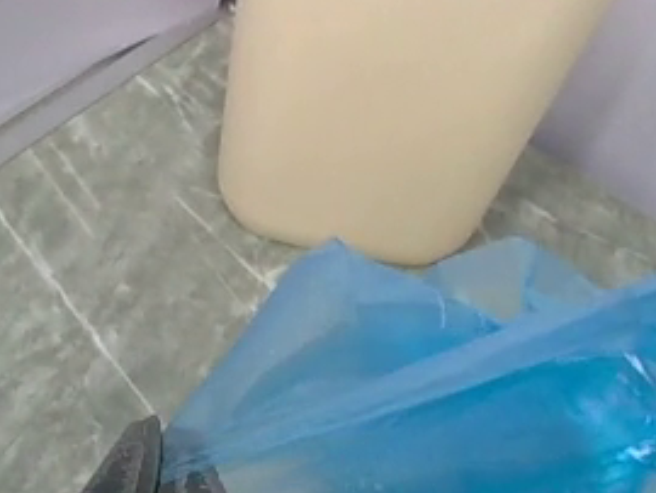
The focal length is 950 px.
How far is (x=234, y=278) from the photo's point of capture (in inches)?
24.52

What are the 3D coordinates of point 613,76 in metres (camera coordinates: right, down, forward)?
(0.209, -0.124, 0.752)

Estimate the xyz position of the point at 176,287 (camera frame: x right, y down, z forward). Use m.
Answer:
(-0.098, 0.027, 0.608)

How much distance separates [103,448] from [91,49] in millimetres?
346

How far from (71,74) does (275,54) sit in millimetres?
255

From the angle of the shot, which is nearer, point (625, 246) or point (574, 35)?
point (574, 35)

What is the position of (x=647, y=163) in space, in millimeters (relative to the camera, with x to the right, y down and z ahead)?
(242, -61, 775)

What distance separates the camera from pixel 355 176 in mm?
591

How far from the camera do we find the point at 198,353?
0.58 m

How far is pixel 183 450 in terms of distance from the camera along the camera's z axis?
0.13 metres

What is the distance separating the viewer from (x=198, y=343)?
583mm

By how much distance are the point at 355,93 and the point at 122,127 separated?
0.23 m

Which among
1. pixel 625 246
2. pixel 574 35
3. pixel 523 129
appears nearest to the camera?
pixel 574 35

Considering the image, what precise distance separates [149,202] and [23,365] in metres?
0.16

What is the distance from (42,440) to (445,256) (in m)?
0.30

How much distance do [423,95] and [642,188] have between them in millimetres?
316

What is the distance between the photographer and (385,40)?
0.51m

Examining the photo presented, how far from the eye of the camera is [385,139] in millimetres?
566

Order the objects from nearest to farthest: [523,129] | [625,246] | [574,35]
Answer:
[574,35] < [523,129] < [625,246]

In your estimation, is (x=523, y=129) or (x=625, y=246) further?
(x=625, y=246)

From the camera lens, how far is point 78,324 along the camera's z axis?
57.3cm

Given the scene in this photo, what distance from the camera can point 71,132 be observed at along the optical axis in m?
0.68
